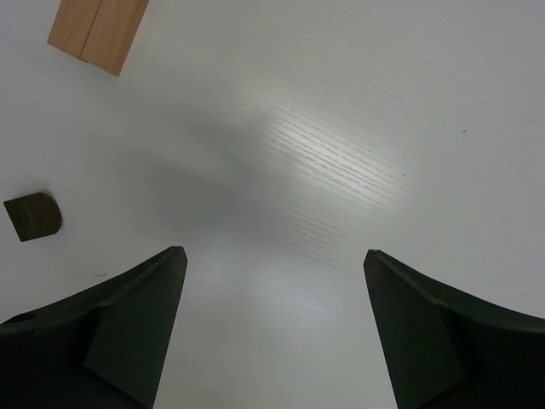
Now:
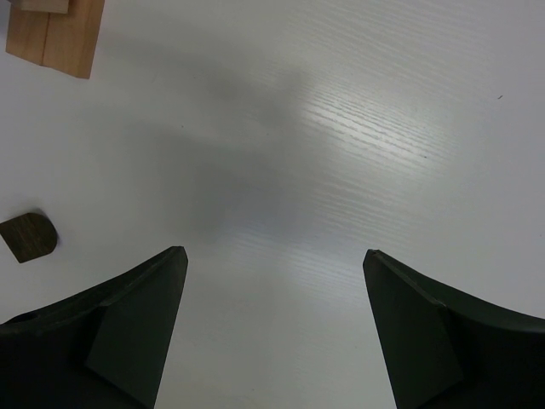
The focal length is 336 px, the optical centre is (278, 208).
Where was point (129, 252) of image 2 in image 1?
[132, 240]
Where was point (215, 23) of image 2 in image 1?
[239, 43]
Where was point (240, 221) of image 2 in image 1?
[241, 217]
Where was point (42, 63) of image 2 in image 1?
[80, 56]
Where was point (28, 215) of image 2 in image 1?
[39, 194]
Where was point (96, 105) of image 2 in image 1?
[122, 100]
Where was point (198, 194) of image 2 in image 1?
[205, 190]
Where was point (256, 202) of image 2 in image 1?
[257, 201]
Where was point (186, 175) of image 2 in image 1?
[197, 171]
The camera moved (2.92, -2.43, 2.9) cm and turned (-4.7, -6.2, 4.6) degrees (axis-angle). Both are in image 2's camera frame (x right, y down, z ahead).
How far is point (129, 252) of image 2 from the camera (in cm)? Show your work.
Same point in image 1: (132, 240)
Lens distortion: small
With the camera's turn undone = (132, 240) rotated by (4.7, 6.2, -4.6) degrees = (176, 221)
Shift in x = 176 - 129 = 47 px
Pixels from centre = 176 - 278 = -102 px
Depth = (focal length * move right - pixels from centre * move ahead) / shift = (336 * 2.92 - (-102) * 2.9) / 47 = (981.12 - (-295.8)) / 47 = 1276.92 / 47 = 27.2 cm
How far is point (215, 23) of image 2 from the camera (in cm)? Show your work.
Same point in image 1: (239, 43)
Lens distortion: small
With the camera's turn undone = (239, 43) rotated by (4.7, 6.2, -4.6) degrees = (260, 11)
Shift in x = 260 - 215 = 45 px
Pixels from centre = 260 - 278 = -18 px
Depth = (focal length * move right - pixels from centre * move ahead) / shift = (336 * 2.92 - (-18) * 2.9) / 45 = (981.12 - (-52.2)) / 45 = 1033.32 / 45 = 23.0 cm
